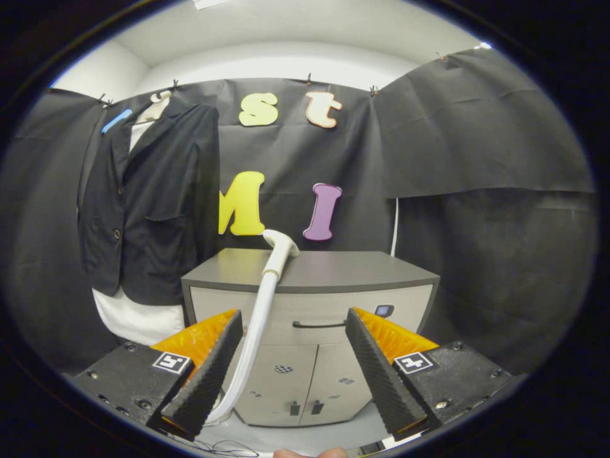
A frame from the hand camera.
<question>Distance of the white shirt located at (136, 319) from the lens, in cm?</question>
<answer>Close to 35.6 cm.</answer>
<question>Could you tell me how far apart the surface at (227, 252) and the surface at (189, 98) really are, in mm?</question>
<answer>That's roughly 1028 mm.</answer>
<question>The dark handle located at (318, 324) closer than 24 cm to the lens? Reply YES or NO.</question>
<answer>NO</answer>
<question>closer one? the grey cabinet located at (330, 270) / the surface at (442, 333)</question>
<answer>Looks like the grey cabinet located at (330, 270).</answer>
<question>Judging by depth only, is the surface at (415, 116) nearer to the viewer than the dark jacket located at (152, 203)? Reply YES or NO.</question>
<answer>NO</answer>
